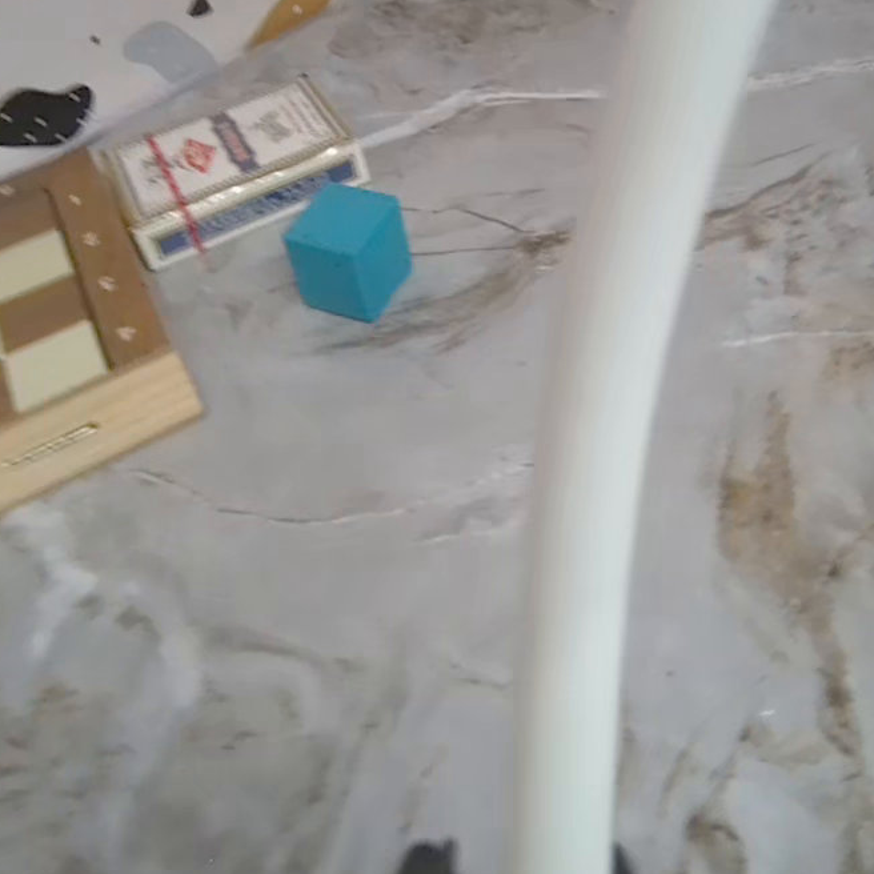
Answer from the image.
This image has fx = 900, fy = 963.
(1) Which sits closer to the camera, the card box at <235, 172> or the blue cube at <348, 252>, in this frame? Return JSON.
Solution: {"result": "blue cube"}
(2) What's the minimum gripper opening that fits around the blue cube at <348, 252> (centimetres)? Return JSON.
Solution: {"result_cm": 4.3}
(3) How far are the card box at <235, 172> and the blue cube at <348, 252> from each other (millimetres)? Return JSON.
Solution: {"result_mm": 78}
